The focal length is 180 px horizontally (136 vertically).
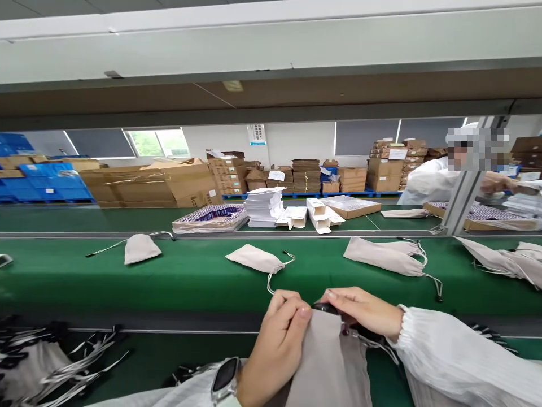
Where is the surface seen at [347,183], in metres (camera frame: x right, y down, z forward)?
(1.427, -0.495, 3.067)

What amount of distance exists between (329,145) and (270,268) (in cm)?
437.7

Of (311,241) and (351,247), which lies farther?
(311,241)

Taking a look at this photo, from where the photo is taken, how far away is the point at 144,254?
1.990ft

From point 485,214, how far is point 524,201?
15.7cm

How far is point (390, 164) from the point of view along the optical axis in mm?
2849

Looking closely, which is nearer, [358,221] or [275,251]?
[275,251]

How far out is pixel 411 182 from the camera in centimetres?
67.6

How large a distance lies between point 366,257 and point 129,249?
2.355ft

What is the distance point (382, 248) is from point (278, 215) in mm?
400

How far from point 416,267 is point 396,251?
0.057m

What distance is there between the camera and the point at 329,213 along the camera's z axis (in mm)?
659

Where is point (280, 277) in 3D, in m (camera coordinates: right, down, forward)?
(0.025, 0.236, 0.424)

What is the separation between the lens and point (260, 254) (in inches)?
18.16

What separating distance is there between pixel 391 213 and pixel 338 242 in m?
0.375

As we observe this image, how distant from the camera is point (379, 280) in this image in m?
0.359

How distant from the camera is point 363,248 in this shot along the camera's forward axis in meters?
0.423

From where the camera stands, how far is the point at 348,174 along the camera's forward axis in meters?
3.003

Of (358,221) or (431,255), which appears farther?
(358,221)

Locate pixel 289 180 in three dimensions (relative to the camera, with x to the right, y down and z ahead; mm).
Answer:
(381, -585, 3385)

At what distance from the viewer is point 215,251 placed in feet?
1.884
